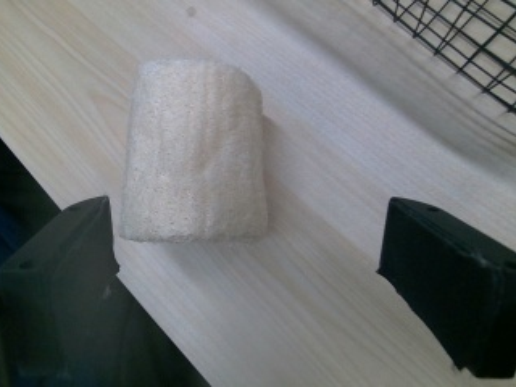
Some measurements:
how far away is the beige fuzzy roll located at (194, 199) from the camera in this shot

about 134 millimeters

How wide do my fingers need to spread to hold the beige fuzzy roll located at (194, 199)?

about 58 millimeters

